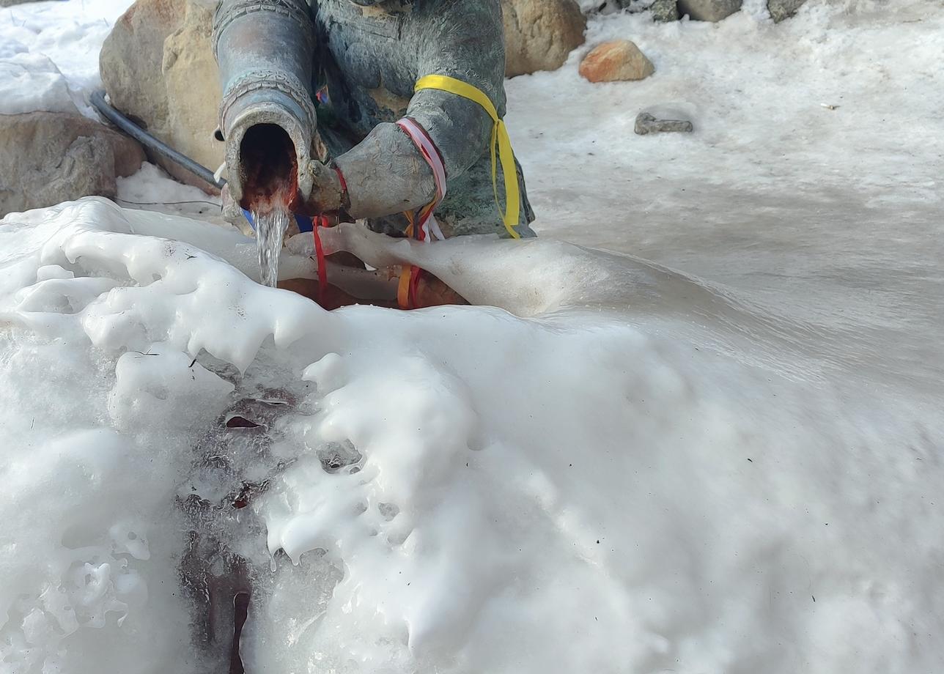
Measured in 3D, the distance from pixel x=605, y=573 to the yellow ribbon located at x=495, y=143 is 0.60 meters.
Out of the yellow ribbon located at x=495, y=143 and the rock located at x=616, y=62, the one further from the camera is the rock.
The depth of the red and white striped ribbon located at x=437, y=176 is 1.25 meters.
The photo places the small dark stone located at x=659, y=124 at a depth of 2.60 meters.
Relative to the camera, pixel x=201, y=479 sits at a depth of 0.96 meters.
Pixel x=605, y=573 lies at roughly 0.95 meters from the camera.
From where the picture was taken, pixel x=610, y=114 is about 2.77 meters away.
